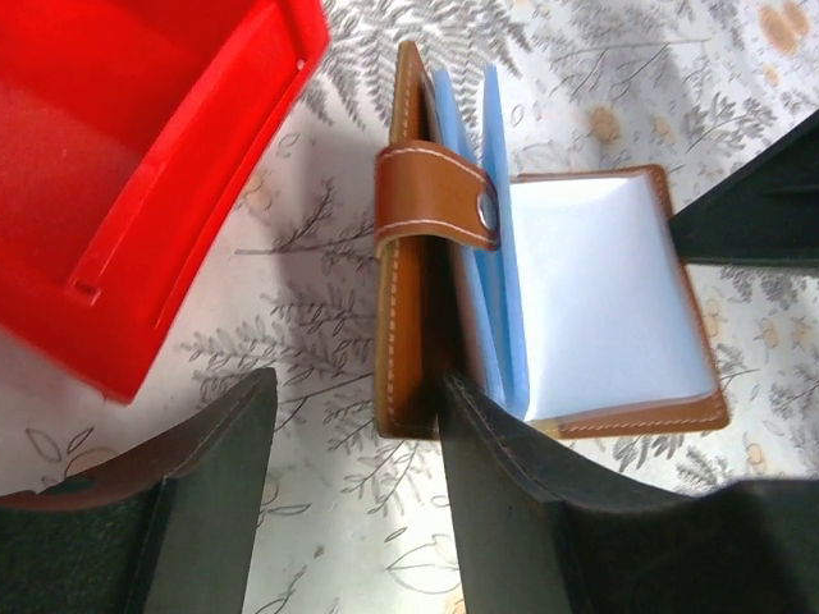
1. Which half of the photo should I crop off to keep the part of the red plastic bin at [49, 128], right or left? Answer in JSON.
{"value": "right"}
2. To set a cup down right next to the red plastic bin at [49, 128], which side of the image should it go on, left or right? Answer in JSON.
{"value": "left"}
